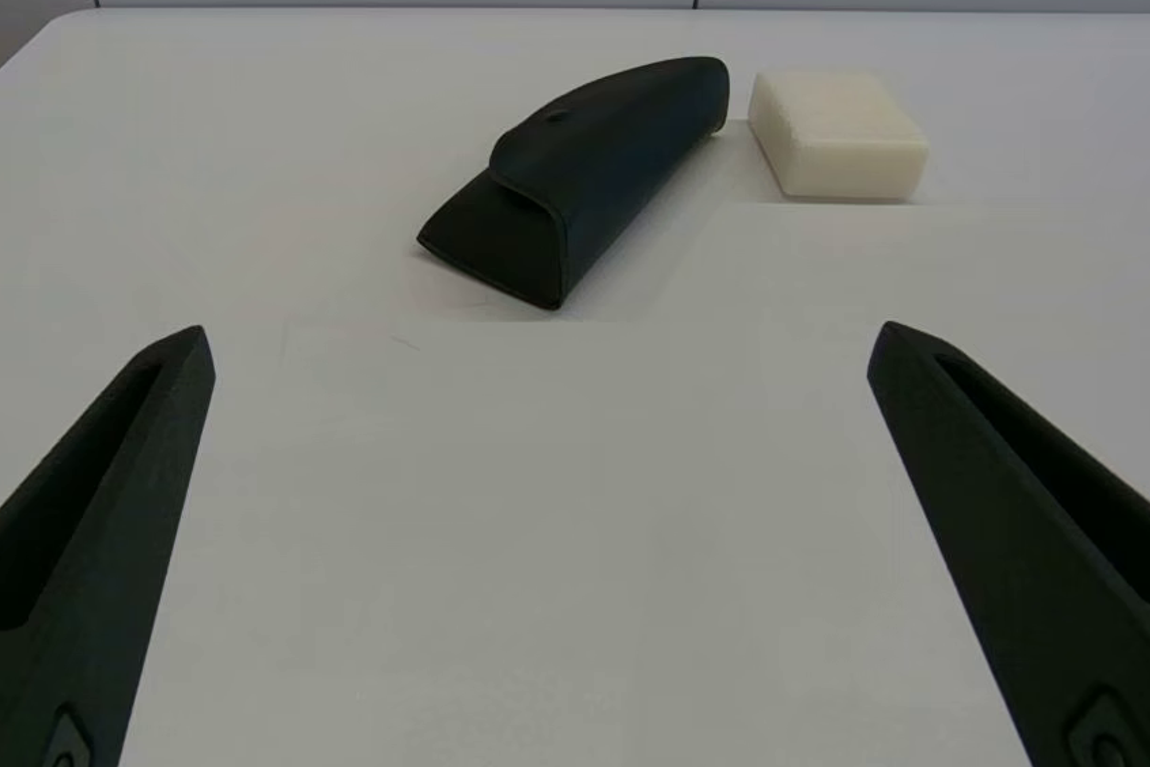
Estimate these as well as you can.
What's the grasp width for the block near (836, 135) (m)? around 0.078 m
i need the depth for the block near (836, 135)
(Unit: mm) around 382 mm
